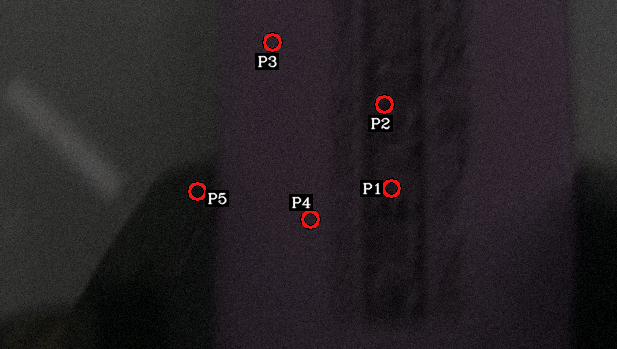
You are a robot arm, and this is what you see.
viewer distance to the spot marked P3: 0.093 meters
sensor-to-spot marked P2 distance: 0.091 meters
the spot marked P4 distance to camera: 0.090 meters
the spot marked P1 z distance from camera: 0.090 meters
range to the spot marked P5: 0.090 meters
